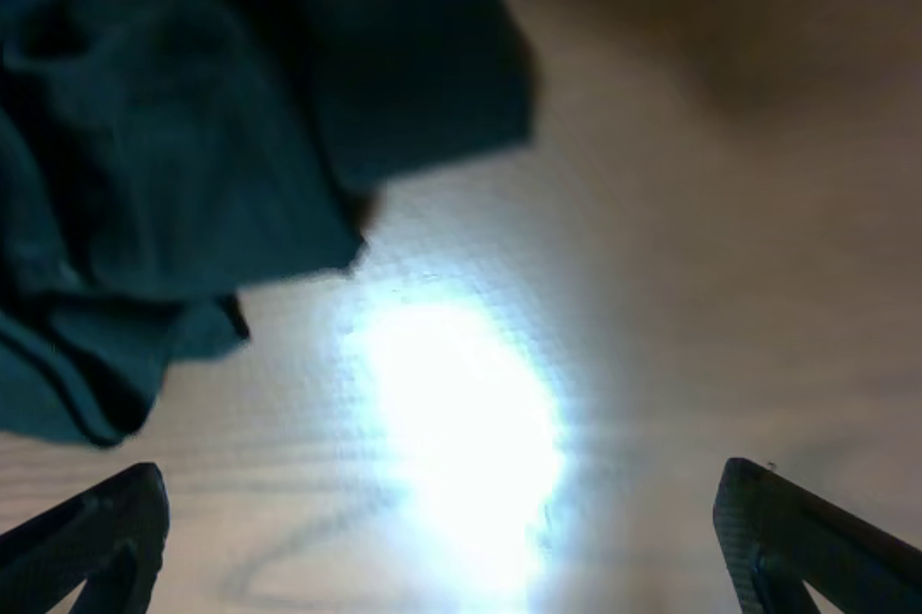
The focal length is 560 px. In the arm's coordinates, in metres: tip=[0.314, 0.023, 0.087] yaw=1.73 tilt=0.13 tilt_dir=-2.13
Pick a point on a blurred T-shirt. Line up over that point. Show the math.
Blurred T-shirt: pixel (101, 222)
Going straight down, the gripper lands at: (467, 309)
Error right in the picture ≈ -0.104 m
Error up in the picture ≈ 0.033 m
Picture right, in the arm's axes = (cos(yaw), sin(yaw)) = (cos(1.73), sin(1.73)) = (-0.159, 0.987)
Picture up, in the arm's axes = (-sin(yaw), cos(yaw)) = (-0.987, -0.159)
Move = error right · picture right + error up · picture up = -0.104 · (-0.159, 0.987) + 0.033 · (-0.987, -0.159) = (-0.016, -0.108) m
New position = tip + move = (0.314, 0.023) + (-0.016, -0.108) = (0.298, -0.085) m
Distance to move = √((-0.016)² + (-0.108)²) = 0.109 m
Lined up before the move (within 0.02 m)? 0.109 ≥ 0.02, so no
